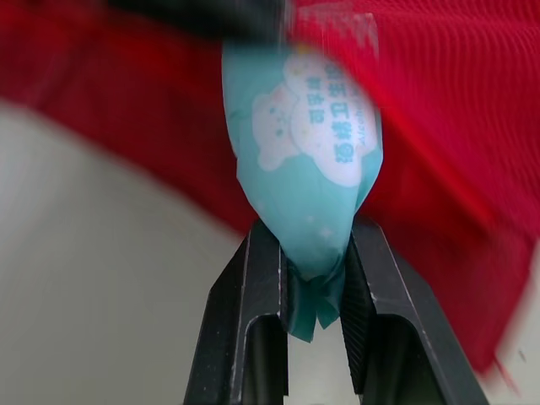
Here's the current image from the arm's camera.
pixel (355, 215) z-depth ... 0.076 m
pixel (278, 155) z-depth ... 0.072 m
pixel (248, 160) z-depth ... 0.076 m
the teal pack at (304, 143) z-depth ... 0.071 m
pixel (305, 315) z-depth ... 0.074 m
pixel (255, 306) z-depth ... 0.059 m
